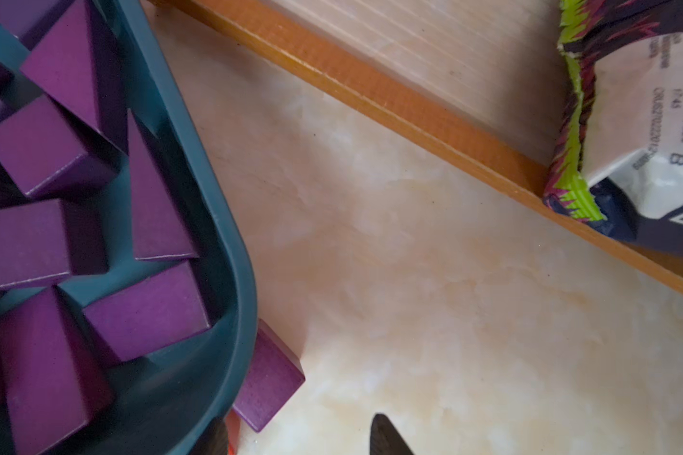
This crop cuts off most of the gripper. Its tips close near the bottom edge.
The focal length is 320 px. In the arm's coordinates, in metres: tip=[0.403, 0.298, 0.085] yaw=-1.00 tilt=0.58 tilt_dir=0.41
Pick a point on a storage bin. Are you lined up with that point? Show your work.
Storage bin: pixel (226, 253)
Going straight down, the gripper lands at: (286, 392)
Gap right in the image ≈ -0.021 m
Gap up in the image ≈ 0.050 m
Image right, in the arm's axes = (cos(yaw), sin(yaw)) = (cos(-1.00), sin(-1.00)) = (0.540, -0.841)
Image up, in the arm's axes = (-sin(yaw), cos(yaw)) = (0.841, 0.540)
Move = gap right × image right + gap up × image up = -0.021 × (0.540, -0.841) + 0.050 × (0.841, 0.540) = (0.031, 0.045) m
New position = tip + move = (0.403, 0.298) + (0.031, 0.045) = (0.434, 0.343) m
Distance to move = √(0.031² + 0.045²) = 0.055 m
Lined up (within 0.02 m)? 0.055 ≥ 0.02, so no
